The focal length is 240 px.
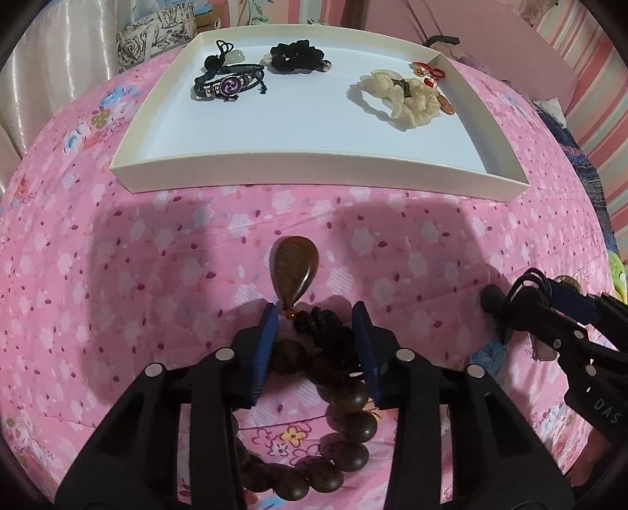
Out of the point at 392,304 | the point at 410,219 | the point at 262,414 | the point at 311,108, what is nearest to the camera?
the point at 262,414

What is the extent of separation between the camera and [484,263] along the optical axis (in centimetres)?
14.8

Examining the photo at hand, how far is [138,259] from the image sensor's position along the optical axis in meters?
0.13

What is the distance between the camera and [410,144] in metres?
0.18

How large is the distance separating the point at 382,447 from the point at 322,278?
108 millimetres

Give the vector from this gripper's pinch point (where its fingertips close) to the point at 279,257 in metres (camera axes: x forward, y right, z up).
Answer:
(0.001, -0.018, 0.031)

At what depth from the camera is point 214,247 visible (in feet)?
0.44

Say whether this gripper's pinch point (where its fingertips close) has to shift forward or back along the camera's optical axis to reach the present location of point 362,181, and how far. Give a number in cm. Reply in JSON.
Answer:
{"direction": "forward", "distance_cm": 2.2}

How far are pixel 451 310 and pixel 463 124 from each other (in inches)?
8.12

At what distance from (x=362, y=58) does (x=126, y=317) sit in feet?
1.15

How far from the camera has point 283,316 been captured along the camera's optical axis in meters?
0.13

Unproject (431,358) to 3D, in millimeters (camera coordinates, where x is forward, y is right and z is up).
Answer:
(122, 70, -64)

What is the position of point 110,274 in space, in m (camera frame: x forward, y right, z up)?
(0.119, -0.135, -0.016)

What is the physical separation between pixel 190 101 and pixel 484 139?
11.77 inches

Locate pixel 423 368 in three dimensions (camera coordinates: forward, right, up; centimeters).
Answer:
(6.8, 3.7, -3.9)

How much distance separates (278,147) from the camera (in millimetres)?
163

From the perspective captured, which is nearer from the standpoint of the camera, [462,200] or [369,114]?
[462,200]

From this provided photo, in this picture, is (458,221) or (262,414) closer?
(262,414)

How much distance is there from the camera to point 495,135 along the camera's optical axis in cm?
17.3

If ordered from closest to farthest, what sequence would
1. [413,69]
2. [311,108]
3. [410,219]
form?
[410,219] → [311,108] → [413,69]

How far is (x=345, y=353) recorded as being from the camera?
0.365 ft

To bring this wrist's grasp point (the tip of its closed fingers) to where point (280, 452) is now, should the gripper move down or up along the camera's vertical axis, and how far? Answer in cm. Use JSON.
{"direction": "down", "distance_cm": 7.6}

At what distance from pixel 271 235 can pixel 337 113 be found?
0.400 feet

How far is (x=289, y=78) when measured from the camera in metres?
0.20

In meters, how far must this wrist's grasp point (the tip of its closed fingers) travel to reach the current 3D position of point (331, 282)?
0.02

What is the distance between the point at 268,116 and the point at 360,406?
209 millimetres

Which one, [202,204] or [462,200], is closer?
[202,204]
